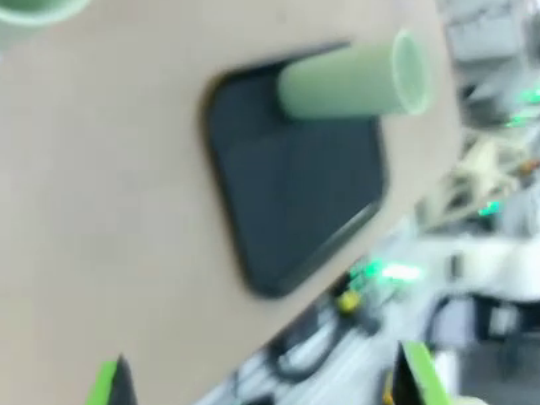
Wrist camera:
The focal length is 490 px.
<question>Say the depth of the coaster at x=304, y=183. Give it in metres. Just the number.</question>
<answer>0.596</answer>
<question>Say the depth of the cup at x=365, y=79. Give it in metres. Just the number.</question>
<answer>0.468</answer>
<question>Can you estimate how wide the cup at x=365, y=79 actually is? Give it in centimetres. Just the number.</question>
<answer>7.6</answer>
